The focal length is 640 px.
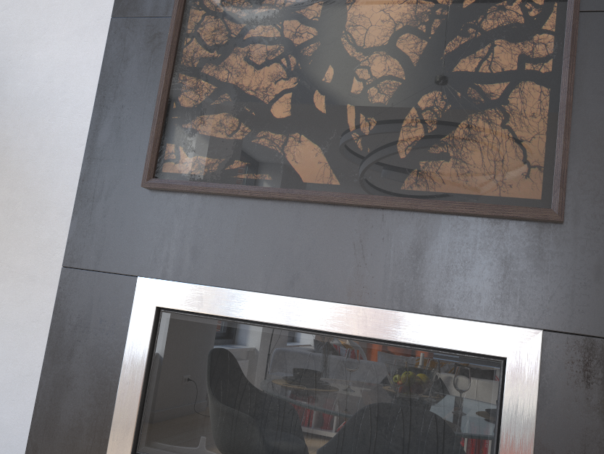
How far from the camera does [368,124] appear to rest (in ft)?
5.11

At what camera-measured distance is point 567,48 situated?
1.43 metres

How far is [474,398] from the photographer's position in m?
1.41

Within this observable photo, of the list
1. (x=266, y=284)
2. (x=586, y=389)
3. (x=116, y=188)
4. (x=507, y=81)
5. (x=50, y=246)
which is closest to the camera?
(x=586, y=389)

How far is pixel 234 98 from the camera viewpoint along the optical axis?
1.69 m

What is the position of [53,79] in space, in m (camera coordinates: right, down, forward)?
(-0.89, -0.53, 2.32)

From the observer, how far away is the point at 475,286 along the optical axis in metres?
1.43

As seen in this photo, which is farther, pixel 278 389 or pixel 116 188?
pixel 116 188

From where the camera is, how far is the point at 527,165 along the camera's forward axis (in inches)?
56.0

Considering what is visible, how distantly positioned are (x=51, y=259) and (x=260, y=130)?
985 mm

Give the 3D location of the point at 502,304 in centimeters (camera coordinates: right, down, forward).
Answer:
(44, 17, 141)

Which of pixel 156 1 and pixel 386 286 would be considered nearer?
pixel 386 286

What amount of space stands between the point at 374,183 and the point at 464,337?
41cm

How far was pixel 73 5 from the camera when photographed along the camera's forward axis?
2.35 metres

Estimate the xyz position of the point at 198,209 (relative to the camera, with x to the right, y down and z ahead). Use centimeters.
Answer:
(-27, -4, 168)

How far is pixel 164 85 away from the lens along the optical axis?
1749 millimetres

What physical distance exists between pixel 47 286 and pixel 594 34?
181cm

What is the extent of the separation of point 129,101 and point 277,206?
552 mm

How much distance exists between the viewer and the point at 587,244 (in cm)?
137

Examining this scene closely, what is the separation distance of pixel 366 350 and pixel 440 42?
2.48 feet

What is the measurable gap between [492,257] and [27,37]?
6.22 ft

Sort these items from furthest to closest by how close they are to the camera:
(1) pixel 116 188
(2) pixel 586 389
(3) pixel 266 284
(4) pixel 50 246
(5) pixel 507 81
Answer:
(4) pixel 50 246 > (1) pixel 116 188 > (3) pixel 266 284 > (5) pixel 507 81 > (2) pixel 586 389
